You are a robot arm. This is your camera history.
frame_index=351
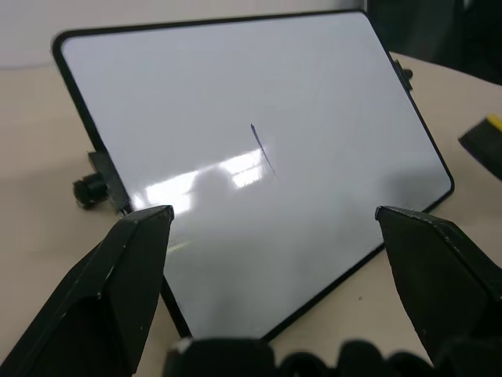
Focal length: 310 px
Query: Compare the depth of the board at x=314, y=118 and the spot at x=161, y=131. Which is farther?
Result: board at x=314, y=118
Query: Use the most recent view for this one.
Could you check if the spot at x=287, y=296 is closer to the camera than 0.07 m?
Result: No.
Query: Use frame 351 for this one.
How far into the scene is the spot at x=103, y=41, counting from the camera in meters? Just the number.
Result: 0.168
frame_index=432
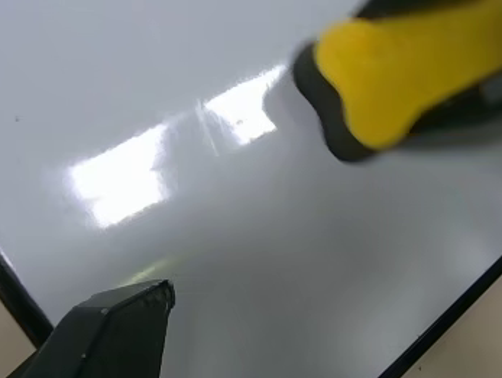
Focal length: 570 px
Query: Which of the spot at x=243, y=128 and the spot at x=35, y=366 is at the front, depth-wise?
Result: spot at x=35, y=366
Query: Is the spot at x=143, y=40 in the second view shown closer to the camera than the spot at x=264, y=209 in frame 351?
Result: Yes.
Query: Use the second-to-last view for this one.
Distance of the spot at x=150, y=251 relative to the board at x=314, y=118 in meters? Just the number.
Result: 0.168
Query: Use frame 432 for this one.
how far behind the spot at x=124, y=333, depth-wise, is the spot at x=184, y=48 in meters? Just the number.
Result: 0.072
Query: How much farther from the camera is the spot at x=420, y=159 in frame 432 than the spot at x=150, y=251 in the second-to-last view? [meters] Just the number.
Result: 0.090
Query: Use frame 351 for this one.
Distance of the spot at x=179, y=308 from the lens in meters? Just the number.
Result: 0.149
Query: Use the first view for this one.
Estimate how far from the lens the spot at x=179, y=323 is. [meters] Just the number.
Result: 0.148
